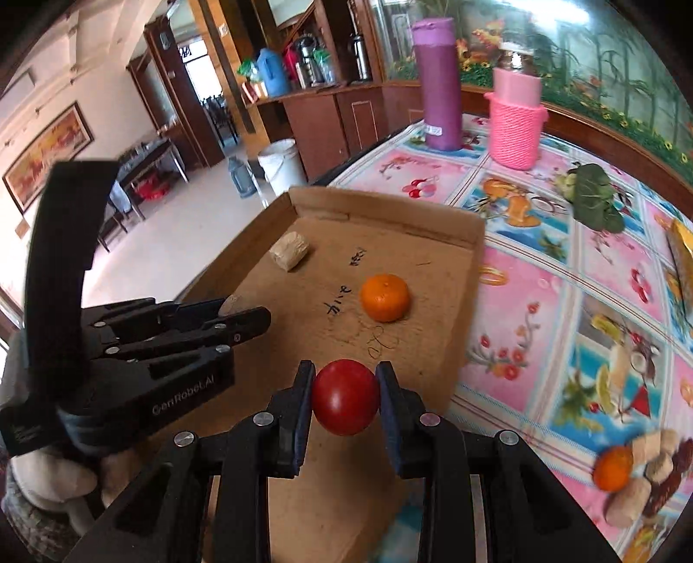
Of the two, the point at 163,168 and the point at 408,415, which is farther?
the point at 163,168

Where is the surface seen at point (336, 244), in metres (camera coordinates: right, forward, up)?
(-0.005, 0.247, 0.051)

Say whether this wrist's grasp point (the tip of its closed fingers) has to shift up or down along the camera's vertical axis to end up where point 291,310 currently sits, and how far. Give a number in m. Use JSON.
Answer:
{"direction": "up", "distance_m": 0.027}

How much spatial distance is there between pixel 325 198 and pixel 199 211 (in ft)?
7.847

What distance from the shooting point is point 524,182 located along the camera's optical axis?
0.869ft

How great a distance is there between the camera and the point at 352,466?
133mm

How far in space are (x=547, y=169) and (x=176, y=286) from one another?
6.225ft

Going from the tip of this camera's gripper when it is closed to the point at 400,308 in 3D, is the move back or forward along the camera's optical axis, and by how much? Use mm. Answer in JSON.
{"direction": "forward", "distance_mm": 46}

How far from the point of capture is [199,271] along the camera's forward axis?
5.113 feet

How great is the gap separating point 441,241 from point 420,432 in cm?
18.6

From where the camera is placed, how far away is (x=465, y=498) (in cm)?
4.4

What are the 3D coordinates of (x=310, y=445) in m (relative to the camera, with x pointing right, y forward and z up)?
(-0.020, 0.145, -0.090)

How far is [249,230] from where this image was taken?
0.809ft

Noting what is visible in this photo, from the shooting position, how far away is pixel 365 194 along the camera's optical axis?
0.235 meters

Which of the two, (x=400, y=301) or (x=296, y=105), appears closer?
(x=400, y=301)

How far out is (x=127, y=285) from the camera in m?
1.761

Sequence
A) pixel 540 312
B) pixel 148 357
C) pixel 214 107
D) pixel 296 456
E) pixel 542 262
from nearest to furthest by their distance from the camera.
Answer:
pixel 296 456 → pixel 148 357 → pixel 540 312 → pixel 542 262 → pixel 214 107

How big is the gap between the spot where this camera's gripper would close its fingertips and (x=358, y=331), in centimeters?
6.0

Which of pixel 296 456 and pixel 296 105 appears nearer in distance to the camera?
pixel 296 456

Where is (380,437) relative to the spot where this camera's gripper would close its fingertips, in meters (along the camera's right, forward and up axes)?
(0.021, 0.012, -0.045)

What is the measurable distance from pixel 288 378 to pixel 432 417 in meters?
0.118

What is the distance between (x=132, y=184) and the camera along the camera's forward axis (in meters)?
2.709

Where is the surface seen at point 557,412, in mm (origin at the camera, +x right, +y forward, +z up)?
(141, 120, -74)

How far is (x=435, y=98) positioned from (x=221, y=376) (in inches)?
16.26

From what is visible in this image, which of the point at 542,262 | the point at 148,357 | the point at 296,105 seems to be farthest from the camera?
the point at 296,105

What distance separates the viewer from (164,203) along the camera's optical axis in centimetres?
266.1

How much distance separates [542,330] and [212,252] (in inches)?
72.66
